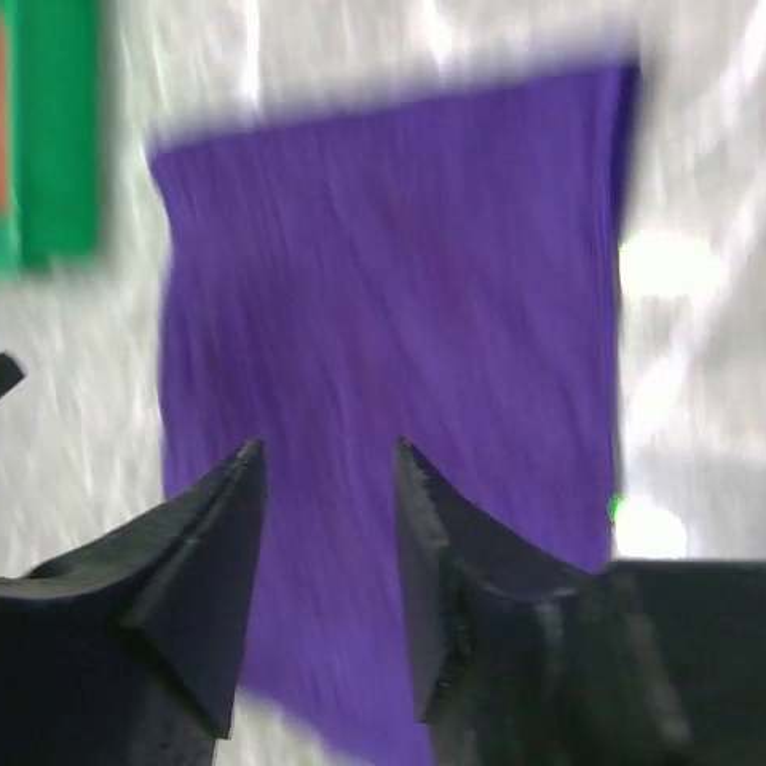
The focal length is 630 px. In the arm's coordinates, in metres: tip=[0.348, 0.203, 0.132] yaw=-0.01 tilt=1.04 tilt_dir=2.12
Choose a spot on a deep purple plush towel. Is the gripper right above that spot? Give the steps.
Deep purple plush towel: at (394, 272)
Going straight down, the gripper lands at: (546, 415)
Gap right in the picture ≈ -0.072 m
Gap up in the picture ≈ 0.059 m
Picture right, in the arm's axes = (cos(yaw), sin(yaw)) = (cos(-0.01), sin(-0.01)) = (1.000, -0.010)
Picture up, in the arm's axes = (-sin(yaw), cos(yaw)) = (0.010, 1.000)
Move = gap right × picture right + gap up × picture up = -0.072 × (1.000, -0.010) + 0.059 × (0.010, 1.000) = (-0.071, 0.060) m
Goal = tip + move = (0.348, 0.203) + (-0.071, 0.060) = (0.277, 0.263) m
Distance to move = √((-0.071)² + 0.060²) = 0.093 m
Lined up (within 0.02 m)? 0.093 ≥ 0.02, so no
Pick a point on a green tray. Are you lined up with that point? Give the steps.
Green tray: at (51, 222)
Going straight down, the gripper lands at: (546, 415)
Gap right in the picture ≈ -0.327 m
Gap up in the picture ≈ 0.109 m
Picture right, in the arm's axes = (cos(yaw), sin(yaw)) = (cos(-0.01), sin(-0.01)) = (1.000, -0.010)
Picture up, in the arm's axes = (-sin(yaw), cos(yaw)) = (0.010, 1.000)
Move = gap right × picture right + gap up × picture up = -0.327 × (1.000, -0.010) + 0.109 × (0.010, 1.000) = (-0.326, 0.112) m
Goal = tip + move = (0.348, 0.203) + (-0.326, 0.112) = (0.022, 0.315) m
Distance to move = √((-0.326)² + 0.112²) = 0.345 m
Lined up (within 0.02 m)? 0.345 ≥ 0.02, so no
